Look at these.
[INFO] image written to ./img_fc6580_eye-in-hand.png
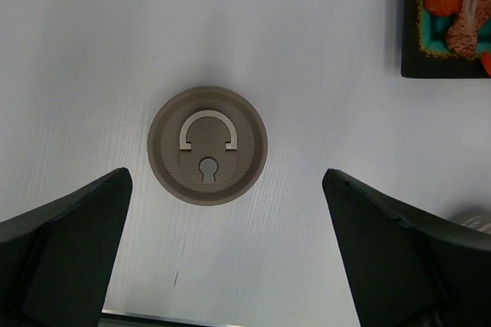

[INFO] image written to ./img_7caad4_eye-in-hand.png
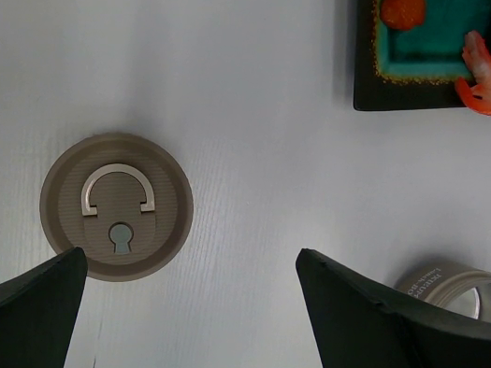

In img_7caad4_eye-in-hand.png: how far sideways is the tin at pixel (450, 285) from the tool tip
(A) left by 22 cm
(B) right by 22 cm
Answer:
B
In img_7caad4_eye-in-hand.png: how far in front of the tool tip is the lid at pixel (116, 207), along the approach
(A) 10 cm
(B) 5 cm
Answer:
A
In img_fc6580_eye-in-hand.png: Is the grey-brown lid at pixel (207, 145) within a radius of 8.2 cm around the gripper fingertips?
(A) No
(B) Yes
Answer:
A
